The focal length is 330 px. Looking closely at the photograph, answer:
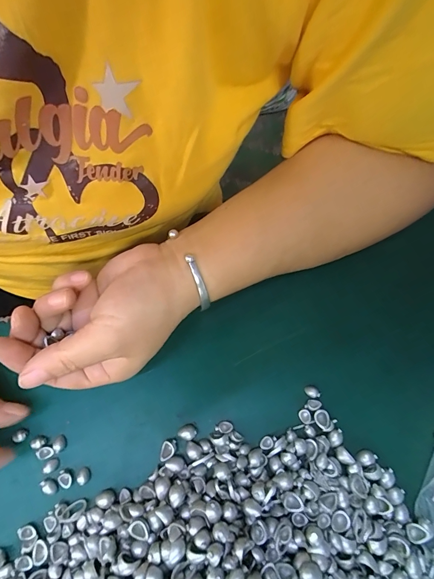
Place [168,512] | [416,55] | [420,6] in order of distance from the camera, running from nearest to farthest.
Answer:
[420,6] → [416,55] → [168,512]

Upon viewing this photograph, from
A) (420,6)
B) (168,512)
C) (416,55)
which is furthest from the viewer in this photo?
(168,512)

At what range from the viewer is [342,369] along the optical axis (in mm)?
240

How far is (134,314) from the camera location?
0.591 feet

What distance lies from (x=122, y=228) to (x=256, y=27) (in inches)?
5.34

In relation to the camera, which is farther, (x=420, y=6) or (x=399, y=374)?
(x=399, y=374)

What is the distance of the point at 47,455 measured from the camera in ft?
0.70

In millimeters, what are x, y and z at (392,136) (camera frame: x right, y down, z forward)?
(103, -90, 192)

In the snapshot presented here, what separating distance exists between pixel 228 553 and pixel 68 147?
241 millimetres

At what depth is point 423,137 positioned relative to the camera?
18.8 cm

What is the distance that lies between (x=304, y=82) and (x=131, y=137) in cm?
11.1

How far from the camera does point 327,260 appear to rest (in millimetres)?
231

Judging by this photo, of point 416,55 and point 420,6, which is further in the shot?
point 416,55

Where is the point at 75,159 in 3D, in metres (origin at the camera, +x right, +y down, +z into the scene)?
(-0.080, -0.073, 0.183)

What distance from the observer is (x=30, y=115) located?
16.2cm

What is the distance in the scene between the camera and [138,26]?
133mm

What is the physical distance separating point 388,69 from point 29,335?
0.794ft

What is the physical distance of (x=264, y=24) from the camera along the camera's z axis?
0.15m

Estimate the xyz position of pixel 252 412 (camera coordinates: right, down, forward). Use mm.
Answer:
(25, 85, 226)

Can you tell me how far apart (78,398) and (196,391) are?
0.08 meters

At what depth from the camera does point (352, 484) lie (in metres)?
0.20

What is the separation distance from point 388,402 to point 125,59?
0.26m

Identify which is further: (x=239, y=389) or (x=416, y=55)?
(x=239, y=389)
